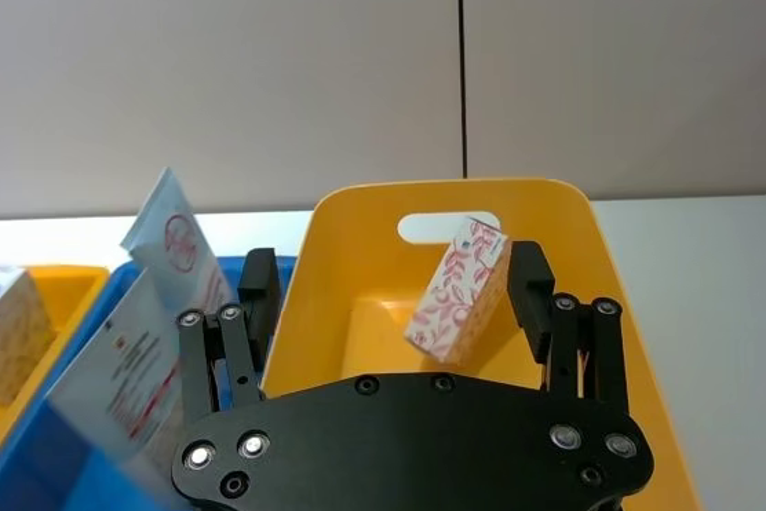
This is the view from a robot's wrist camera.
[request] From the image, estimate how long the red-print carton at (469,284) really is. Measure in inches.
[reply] Around 3.9 in
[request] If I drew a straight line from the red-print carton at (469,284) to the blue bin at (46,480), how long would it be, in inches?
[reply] Around 12.1 in
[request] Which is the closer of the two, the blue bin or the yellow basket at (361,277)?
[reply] The blue bin
